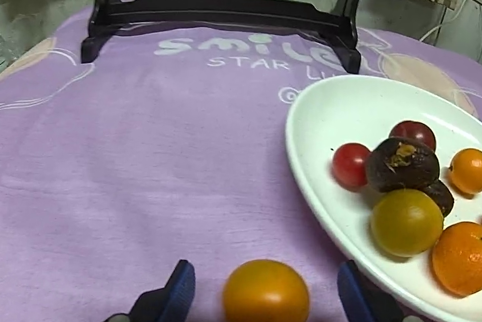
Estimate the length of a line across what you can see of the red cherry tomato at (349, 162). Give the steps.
Physical size ≈ 3.0 cm
Edge pixels: (347, 188), (352, 143)
Size in pixels = √((352 − 347)² + (188 − 143)²) = 45 px
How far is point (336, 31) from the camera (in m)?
0.369
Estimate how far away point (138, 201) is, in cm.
16.4
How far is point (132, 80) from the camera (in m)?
0.253
